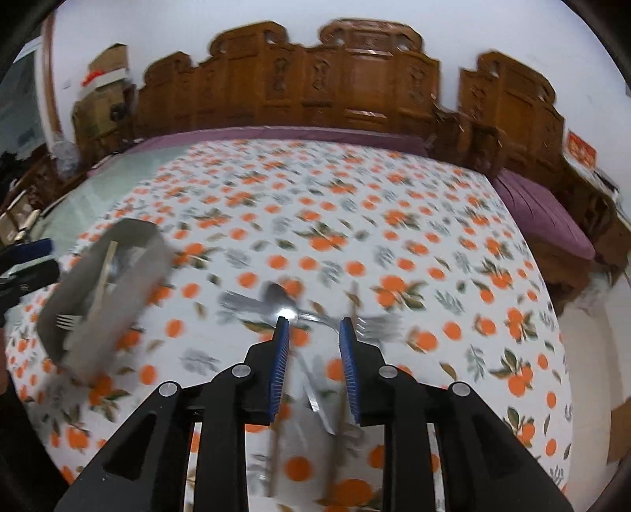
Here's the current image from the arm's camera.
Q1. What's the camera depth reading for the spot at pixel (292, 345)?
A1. 0.205m or so.

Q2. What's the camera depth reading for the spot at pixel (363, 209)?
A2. 0.350m or so.

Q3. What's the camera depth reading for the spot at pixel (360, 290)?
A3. 0.246m or so.

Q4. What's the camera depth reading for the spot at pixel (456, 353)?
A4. 0.191m or so.

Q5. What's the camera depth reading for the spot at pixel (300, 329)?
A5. 0.215m or so.

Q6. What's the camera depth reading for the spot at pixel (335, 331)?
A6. 0.214m or so.

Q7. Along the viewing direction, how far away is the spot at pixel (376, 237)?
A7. 0.305m, roughly.

